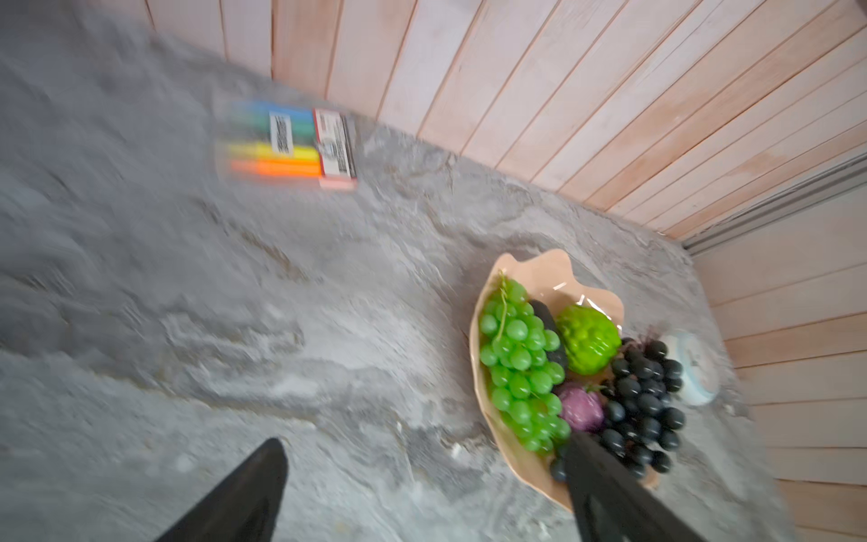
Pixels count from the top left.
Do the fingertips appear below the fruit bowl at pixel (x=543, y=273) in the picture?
yes
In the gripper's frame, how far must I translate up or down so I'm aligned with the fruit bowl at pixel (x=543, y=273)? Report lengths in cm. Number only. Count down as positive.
6.9
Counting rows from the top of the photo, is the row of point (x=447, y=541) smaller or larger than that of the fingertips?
larger
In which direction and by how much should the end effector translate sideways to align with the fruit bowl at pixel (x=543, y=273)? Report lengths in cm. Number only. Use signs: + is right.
13.7
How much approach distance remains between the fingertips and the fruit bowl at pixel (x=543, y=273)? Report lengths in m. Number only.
0.256
